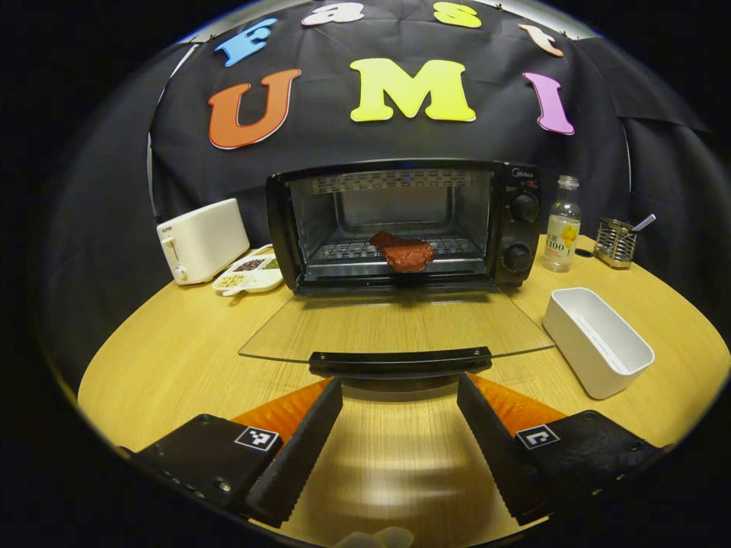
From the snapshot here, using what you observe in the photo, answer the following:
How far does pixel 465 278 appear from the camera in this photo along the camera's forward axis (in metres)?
0.283

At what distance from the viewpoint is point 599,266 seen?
0.990 ft

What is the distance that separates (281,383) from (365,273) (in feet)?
0.599

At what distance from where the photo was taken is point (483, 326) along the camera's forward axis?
9.11 inches

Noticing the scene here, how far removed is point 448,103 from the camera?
456 millimetres

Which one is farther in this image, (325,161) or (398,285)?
(325,161)

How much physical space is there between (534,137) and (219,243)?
858 millimetres

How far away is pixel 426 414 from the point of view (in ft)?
0.483

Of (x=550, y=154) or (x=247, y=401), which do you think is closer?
(x=247, y=401)

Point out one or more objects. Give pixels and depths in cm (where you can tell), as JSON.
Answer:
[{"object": "door handle", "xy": [400, 361], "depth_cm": 15.9}, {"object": "electric oven", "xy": [404, 224], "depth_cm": 46.8}, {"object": "white tray", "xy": [597, 340]}]

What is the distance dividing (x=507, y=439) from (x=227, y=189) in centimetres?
75.4

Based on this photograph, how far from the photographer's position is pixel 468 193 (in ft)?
1.006

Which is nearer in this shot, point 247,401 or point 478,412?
point 478,412

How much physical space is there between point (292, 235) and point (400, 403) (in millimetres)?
248

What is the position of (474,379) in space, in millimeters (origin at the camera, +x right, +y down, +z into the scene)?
(63, 72, 122)

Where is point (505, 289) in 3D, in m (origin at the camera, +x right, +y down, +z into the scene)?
(0.189, 0.024, 0.289)

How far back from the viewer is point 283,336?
26.4cm

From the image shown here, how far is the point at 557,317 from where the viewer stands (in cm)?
18.2
